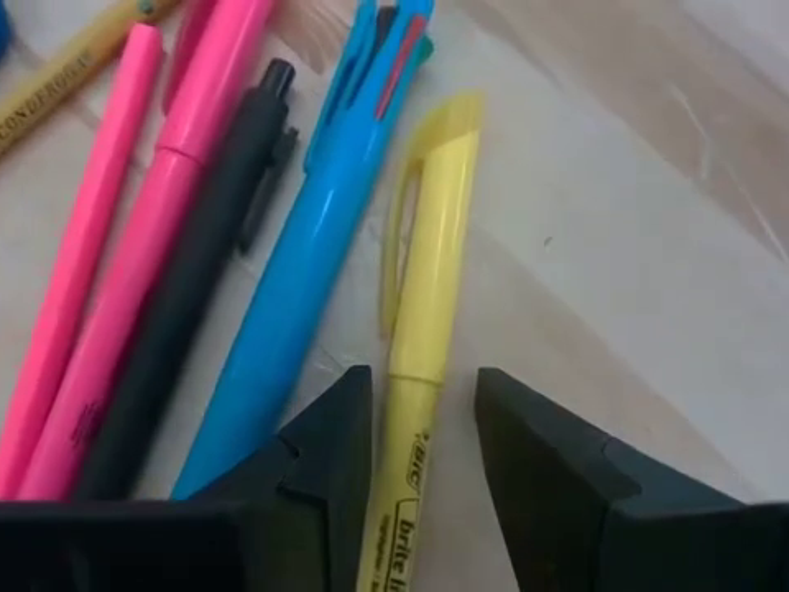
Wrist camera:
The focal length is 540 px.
If a wiper moved rightward across the whole photo, which would it pass later, the black pen located at (201, 247) or the yellow highlighter located at (423, 282)?
[a] the black pen [b] the yellow highlighter
[b]
If the yellow highlighter located at (423, 282) and the black pen located at (201, 247) were both pushed leftward across the camera's view, which of the yellow highlighter located at (423, 282) or the black pen located at (201, 247) would be in the lead?
[a] the yellow highlighter [b] the black pen
[b]
